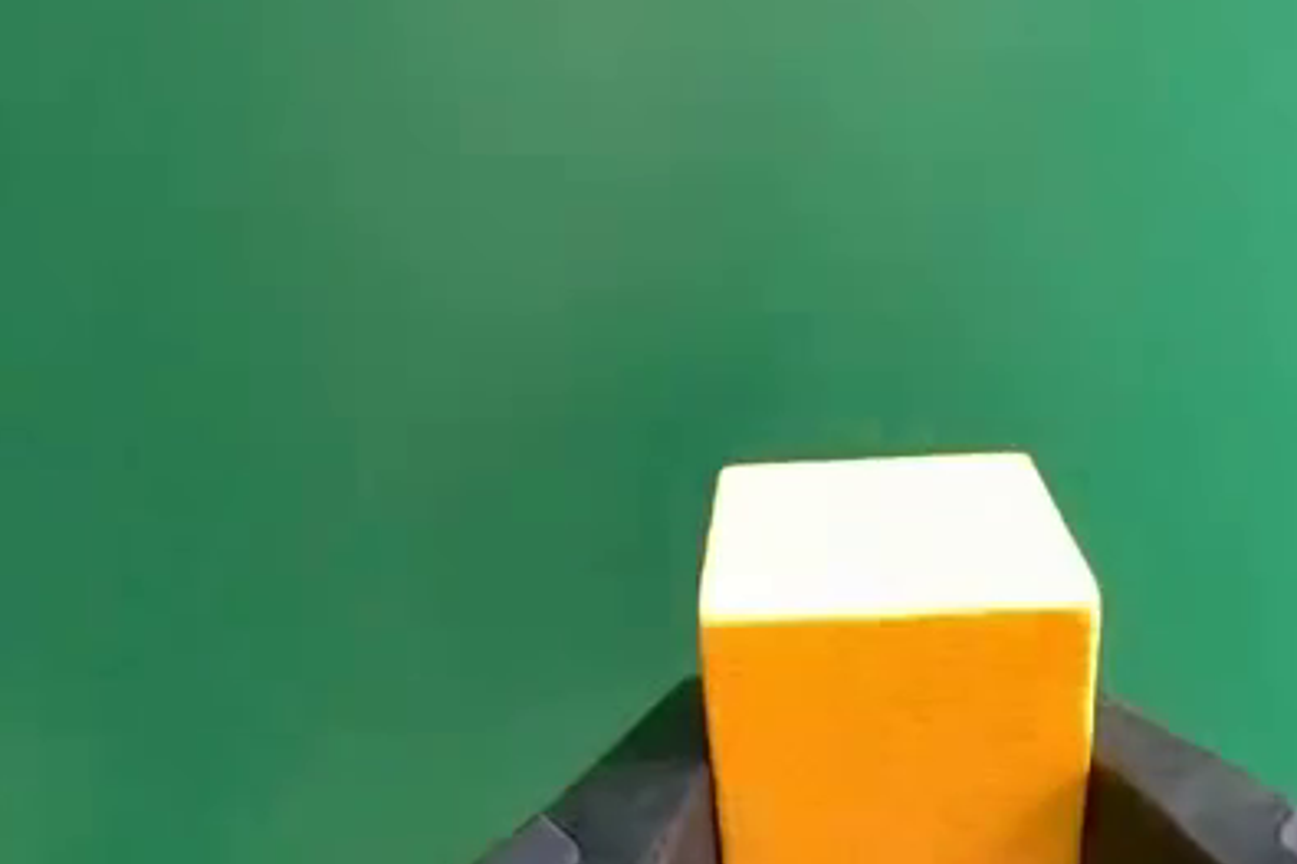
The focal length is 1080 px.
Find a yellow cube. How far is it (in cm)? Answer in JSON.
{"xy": [901, 606], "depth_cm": 8.0}
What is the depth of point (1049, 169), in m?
0.12
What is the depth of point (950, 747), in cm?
8.4
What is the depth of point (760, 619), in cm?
8.0
